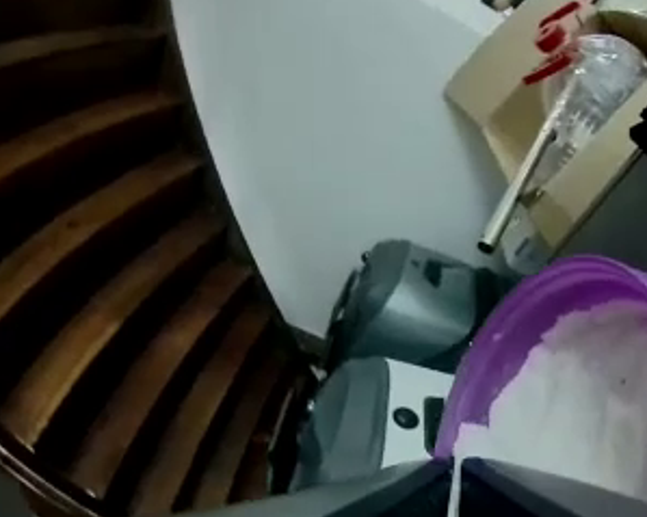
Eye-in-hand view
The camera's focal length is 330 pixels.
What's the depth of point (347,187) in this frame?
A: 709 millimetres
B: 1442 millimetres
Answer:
B
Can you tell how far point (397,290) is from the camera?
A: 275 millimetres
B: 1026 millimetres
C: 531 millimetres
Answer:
B
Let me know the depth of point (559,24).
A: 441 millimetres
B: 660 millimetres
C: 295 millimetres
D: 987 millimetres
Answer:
A
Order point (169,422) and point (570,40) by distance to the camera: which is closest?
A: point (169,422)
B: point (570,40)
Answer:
B
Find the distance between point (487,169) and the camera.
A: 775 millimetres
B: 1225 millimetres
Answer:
B
